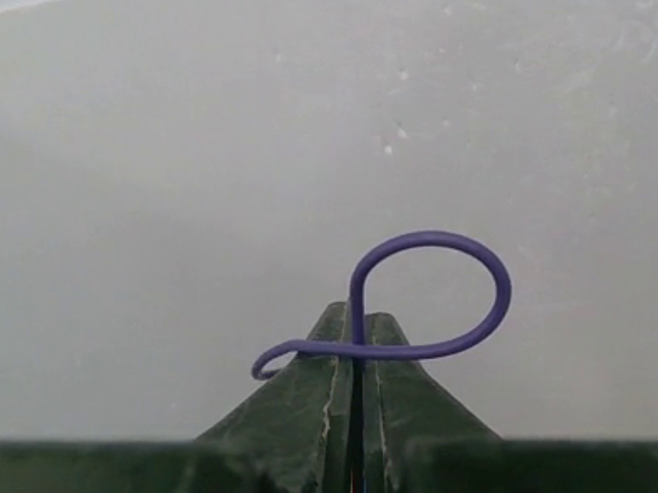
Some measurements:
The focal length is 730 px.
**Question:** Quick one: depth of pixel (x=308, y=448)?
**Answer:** 78 millimetres

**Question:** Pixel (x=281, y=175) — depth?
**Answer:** 461 millimetres

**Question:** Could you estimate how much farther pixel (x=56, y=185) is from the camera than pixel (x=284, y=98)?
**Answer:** 89 millimetres

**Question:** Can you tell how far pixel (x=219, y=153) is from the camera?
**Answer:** 463 millimetres

